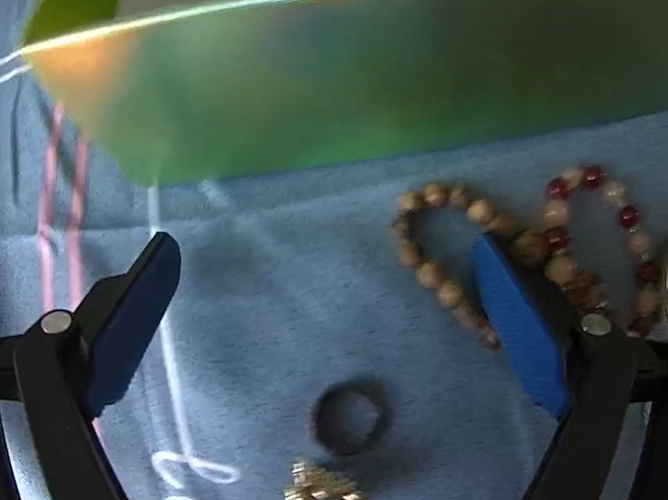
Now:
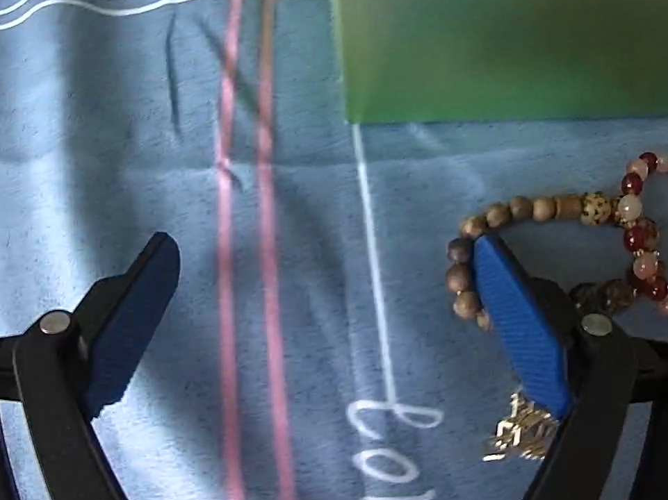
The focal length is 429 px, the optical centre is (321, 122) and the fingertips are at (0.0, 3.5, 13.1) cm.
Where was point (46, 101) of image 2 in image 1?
out of view
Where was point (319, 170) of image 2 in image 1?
[120, 233]
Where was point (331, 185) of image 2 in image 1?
[128, 248]
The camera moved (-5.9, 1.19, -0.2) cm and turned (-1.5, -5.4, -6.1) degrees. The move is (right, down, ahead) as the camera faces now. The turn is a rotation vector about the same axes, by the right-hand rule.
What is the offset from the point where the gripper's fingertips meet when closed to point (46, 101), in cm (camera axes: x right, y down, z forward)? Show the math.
Match in image 1: out of view, so can't triangulate
Depth by eye ≈ 16.2 cm
Right of the camera ≈ -12.3 cm
Down from the camera ≈ -0.9 cm
Offset = (right, down, depth) − fingertips = (-12.3, -0.9, 16.2) − (0.0, 3.5, 13.1) = (-12.3, -4.4, 3.1) cm
Is that point where the fingertips would close? no
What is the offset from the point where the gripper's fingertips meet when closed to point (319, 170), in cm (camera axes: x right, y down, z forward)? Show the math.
Match in image 1: (120, 233)
Lens distortion: too large to triangulate
Depth by eye ≈ 13.8 cm
Right of the camera = (x − centre x) × depth ÷ focal length = (319 − 321) × 13.8 ÷ 429 = -0.1 cm
Down from the camera = (y − centre y) × depth ÷ focal length = (170 − 122) × 13.8 ÷ 429 = 1.5 cm
Offset = (right, down, depth) − fingertips = (-0.1, 1.5, 13.8) − (0.0, 3.5, 13.1) = (-0.1, -2.0, 0.7) cm
Is that point where the fingertips would close? maybe
